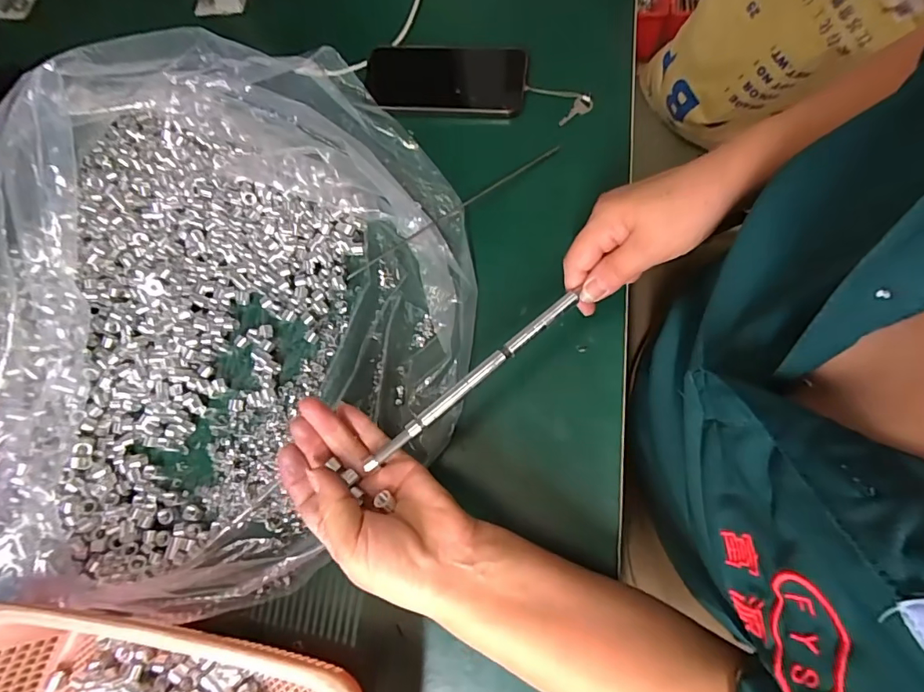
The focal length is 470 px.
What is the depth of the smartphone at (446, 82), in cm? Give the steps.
Edges: (364, 78), (526, 83)
True span across the line of sight ≈ 16.0 cm
Span in pixels = sqrt((526 - 364)^2 + (83 - 78)^2) = 162 px
Distance from the camera = focal length * true span / span in pixels = 470 * 16.0 / 162 = 46.4 cm
